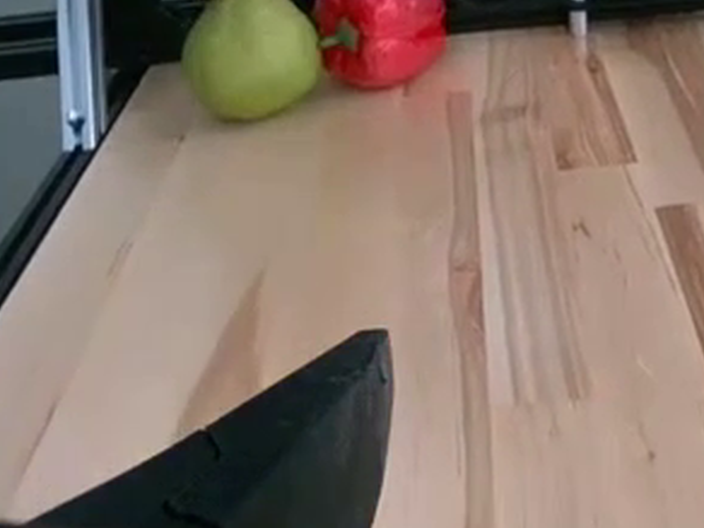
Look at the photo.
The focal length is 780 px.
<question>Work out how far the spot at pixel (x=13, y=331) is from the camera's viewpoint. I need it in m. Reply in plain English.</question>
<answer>Looking through the camera, the spot at pixel (x=13, y=331) is about 0.391 m away.</answer>
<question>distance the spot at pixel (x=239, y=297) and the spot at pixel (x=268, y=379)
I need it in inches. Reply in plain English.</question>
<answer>The distance separating the spot at pixel (x=239, y=297) and the spot at pixel (x=268, y=379) is roughly 2.2 in.</answer>
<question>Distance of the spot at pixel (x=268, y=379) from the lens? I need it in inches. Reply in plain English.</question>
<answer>Looking through the camera, the spot at pixel (x=268, y=379) is about 13.2 in away.</answer>
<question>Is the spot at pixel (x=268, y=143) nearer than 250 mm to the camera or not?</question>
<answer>Nope</answer>
